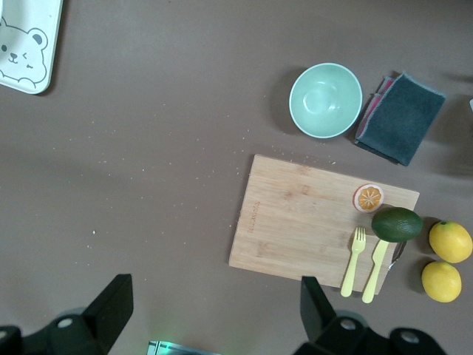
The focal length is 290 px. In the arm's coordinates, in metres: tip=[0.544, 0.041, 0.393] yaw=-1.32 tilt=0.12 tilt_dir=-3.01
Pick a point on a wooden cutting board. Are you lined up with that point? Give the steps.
Wooden cutting board: pixel (299, 218)
Where the gripper would land: (233, 161)
Offset right in the picture ~ 0.128 m
Offset up in the picture ~ -0.112 m
Picture right, in the arm's axes = (cos(yaw), sin(yaw)) = (cos(-1.32), sin(-1.32)) = (0.248, -0.969)
Picture up, in the arm's axes = (-sin(yaw), cos(yaw)) = (0.969, 0.248)
Move = offset right * picture right + offset up * picture up = 0.128 * (0.248, -0.969) + (-0.112) * (0.969, 0.248) = (-0.077, -0.152) m
Goal = tip + move = (0.544, 0.041) + (-0.077, -0.152) = (0.467, -0.111) m
Length of the move = sqrt((-0.077)**2 + (-0.152)**2) = 0.170 m
Lined up (within 0.02 m)? 0.170 >= 0.02, so no
